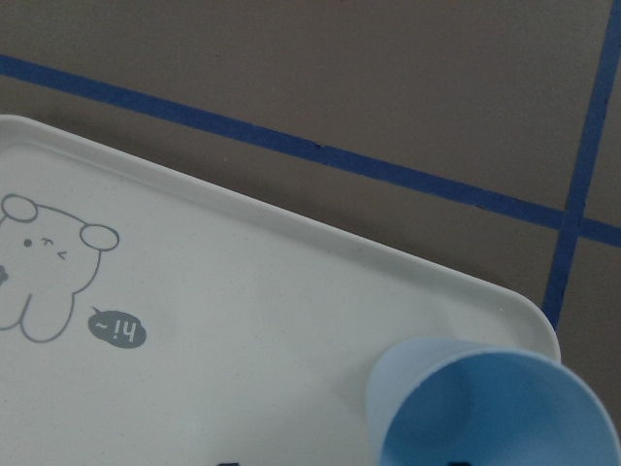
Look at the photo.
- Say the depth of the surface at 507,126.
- 22.9 cm
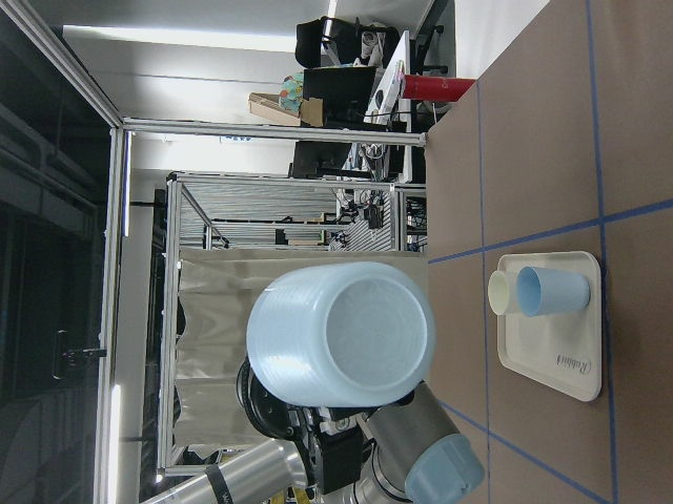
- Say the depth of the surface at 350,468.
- 44.5 cm
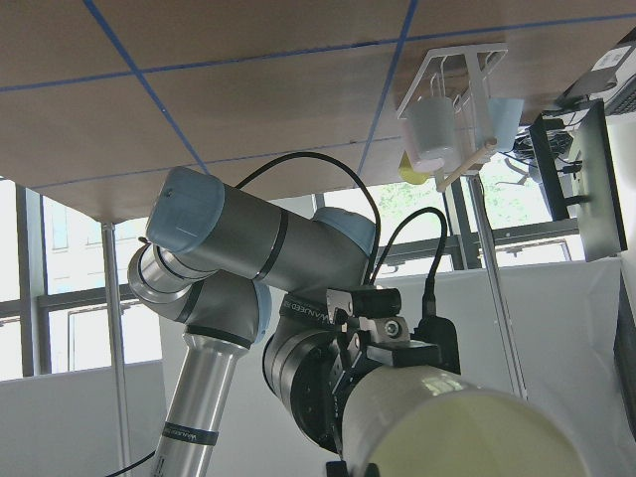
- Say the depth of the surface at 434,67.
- 78.4 cm
